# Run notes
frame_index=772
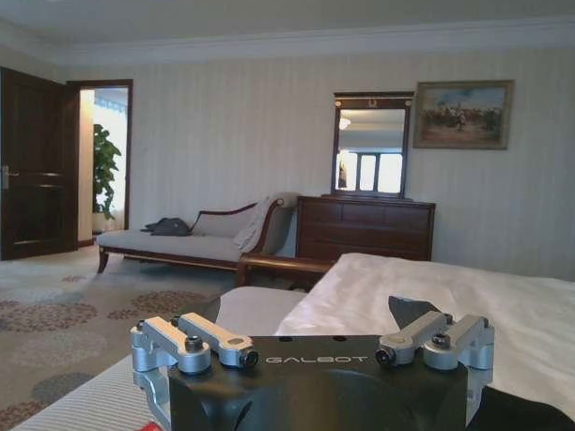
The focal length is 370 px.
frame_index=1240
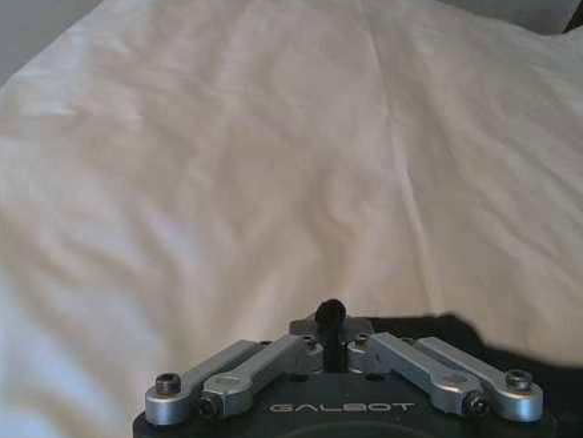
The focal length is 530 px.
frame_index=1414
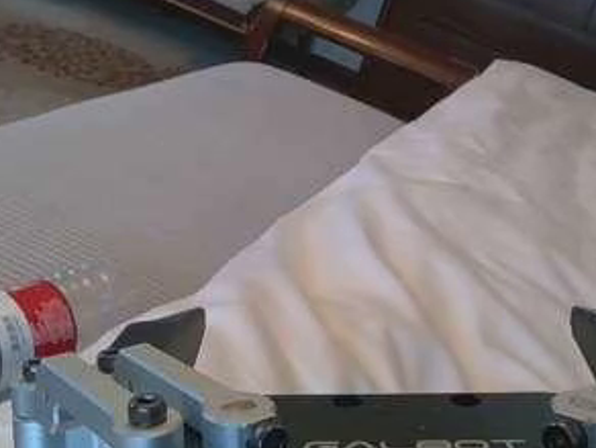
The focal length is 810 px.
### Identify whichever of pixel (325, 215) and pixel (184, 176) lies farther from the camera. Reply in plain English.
Of the two, pixel (325, 215) and pixel (184, 176), the farther is pixel (184, 176).

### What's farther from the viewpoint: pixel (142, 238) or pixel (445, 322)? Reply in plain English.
Of pixel (142, 238) and pixel (445, 322), the more distant from the viewpoint is pixel (142, 238).

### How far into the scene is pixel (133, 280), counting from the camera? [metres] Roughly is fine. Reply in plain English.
From the viewpoint of this photo, pixel (133, 280) is 0.7 metres away.

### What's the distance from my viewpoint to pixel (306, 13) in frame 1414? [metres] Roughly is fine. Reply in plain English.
Along the camera's viewing axis, pixel (306, 13) in frame 1414 is 1.7 metres out.

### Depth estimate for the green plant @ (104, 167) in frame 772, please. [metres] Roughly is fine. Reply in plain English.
Looking through the camera, the green plant @ (104, 167) in frame 772 is about 5.0 metres away.

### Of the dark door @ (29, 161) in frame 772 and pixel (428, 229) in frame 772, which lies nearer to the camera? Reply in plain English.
Checking the dark door @ (29, 161) in frame 772 against pixel (428, 229) in frame 772, the one with less depth is pixel (428, 229) in frame 772.

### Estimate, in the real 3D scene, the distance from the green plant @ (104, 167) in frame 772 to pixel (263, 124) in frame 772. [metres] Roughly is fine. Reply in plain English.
The distance of the green plant @ (104, 167) in frame 772 from pixel (263, 124) in frame 772 is about 2.6 metres.

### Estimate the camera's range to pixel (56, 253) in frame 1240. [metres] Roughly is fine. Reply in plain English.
The depth of pixel (56, 253) in frame 1240 is 0.3 metres.

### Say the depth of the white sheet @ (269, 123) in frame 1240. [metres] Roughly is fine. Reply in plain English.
The z-distance from the camera to the white sheet @ (269, 123) in frame 1240 is 0.5 metres.

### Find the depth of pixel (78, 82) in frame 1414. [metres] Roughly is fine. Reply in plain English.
Judging by eye, pixel (78, 82) in frame 1414 is 2.4 metres from the camera.

